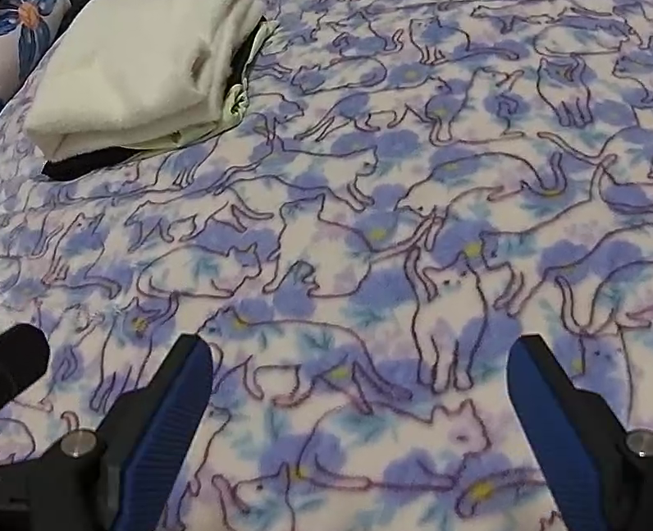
Prompt: How far does the camera sit from the point at (609, 181) in centimeters? Format: JSON
Response: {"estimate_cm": 35.6}

Prompt: How far does the camera sit from the point at (269, 388) in centimeters? Format: JSON
Response: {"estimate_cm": 32.5}

Prompt: How far does the camera sit from the point at (230, 139) in centimeters? Format: JSON
Response: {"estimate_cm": 52.1}

Prompt: How far does the camera sit from the point at (621, 228) in centimeters? Format: JSON
Response: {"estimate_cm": 32.7}

Prompt: How far does the camera sit from the point at (126, 175) in centimeters? Format: JSON
Response: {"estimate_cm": 53.9}

Prompt: How far does the camera sit from the point at (346, 478) in centimeters? Format: JSON
Response: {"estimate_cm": 27.1}

